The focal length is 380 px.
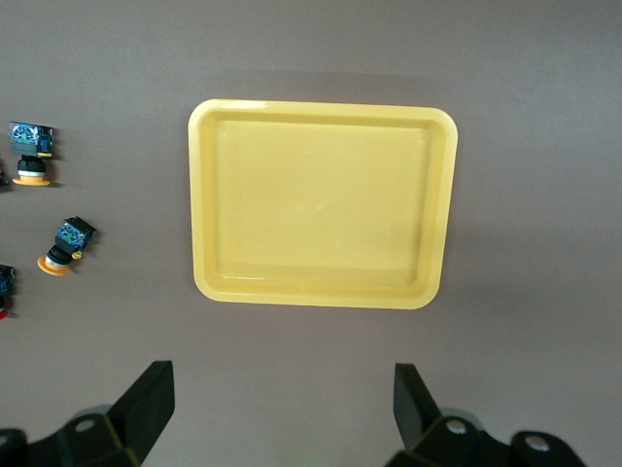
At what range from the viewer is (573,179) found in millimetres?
497

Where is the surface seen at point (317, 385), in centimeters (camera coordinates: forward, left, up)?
(57.9, -0.6, -23.3)

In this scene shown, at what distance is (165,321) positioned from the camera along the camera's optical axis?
55.8 centimetres

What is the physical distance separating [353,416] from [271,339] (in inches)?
7.27

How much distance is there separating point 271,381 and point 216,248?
0.741ft

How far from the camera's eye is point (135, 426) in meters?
0.12

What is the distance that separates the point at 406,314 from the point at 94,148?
0.49 meters

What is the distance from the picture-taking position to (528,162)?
1.616ft

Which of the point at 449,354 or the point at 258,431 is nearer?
the point at 449,354

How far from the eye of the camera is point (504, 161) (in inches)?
19.40

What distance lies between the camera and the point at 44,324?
56.4 cm

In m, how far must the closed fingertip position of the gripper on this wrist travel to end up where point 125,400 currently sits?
0.07

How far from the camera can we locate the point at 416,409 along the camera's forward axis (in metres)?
0.12

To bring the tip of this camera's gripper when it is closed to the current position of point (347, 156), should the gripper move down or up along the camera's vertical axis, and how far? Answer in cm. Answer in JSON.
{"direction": "up", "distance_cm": 16.3}

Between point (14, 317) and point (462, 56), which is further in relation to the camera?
point (14, 317)

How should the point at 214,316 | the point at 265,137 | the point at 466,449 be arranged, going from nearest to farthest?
the point at 466,449 < the point at 265,137 < the point at 214,316

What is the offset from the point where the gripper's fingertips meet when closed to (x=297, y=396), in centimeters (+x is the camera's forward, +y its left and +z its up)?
(42.1, 1.4, -19.2)

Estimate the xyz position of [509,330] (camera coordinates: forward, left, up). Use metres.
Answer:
(0.551, -0.289, -0.140)

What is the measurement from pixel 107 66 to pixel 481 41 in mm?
469

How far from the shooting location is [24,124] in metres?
0.47

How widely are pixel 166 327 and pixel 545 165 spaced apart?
1.898 feet

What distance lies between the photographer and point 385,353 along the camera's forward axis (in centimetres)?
56.4

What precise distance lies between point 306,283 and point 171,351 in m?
0.23

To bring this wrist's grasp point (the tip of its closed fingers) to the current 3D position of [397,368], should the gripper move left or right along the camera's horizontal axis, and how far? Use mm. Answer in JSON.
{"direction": "right", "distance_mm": 43}

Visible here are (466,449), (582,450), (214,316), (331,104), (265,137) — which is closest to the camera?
(466,449)

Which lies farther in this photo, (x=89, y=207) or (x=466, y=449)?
(x=89, y=207)

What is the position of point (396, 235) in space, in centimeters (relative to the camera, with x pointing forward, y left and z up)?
(52.0, -11.4, -0.1)
